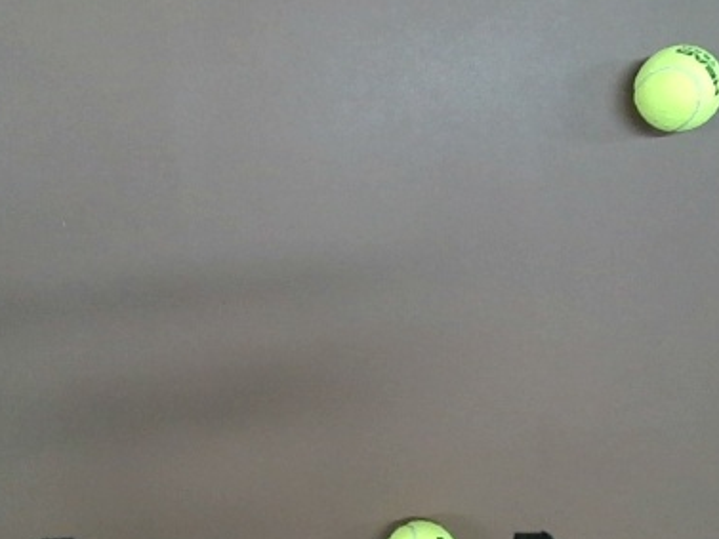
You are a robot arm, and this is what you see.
How far off is the point at (393, 452) from whoever took this picture in centimeters?
Answer: 67.1 centimetres
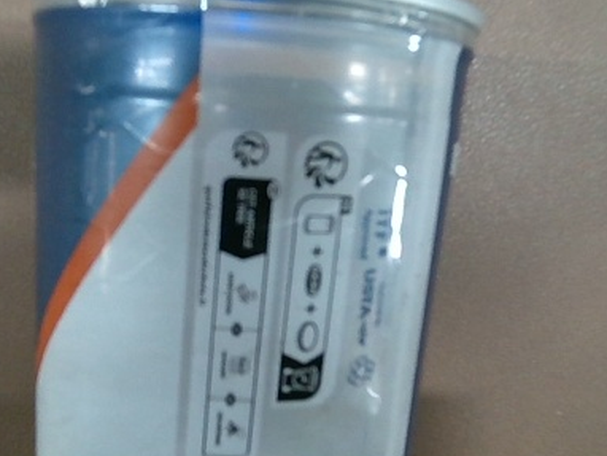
How far off is the point at (506, 366) from whoever took this picture in centimeters?
Answer: 16.2 centimetres
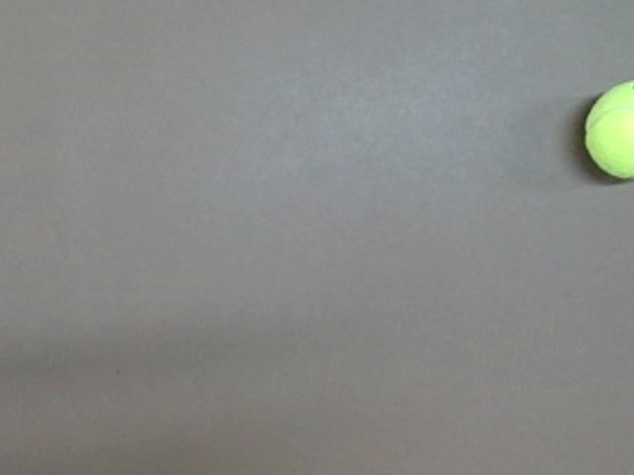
How far off is the point at (96, 174) from whoever took this picture in centimeters?
Answer: 62.9 centimetres
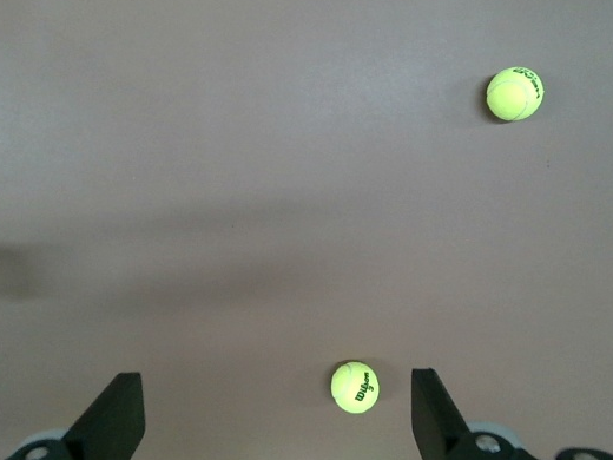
How far off is the point at (169, 388) from whoever took this picture in centimeters?
Answer: 70.4 centimetres
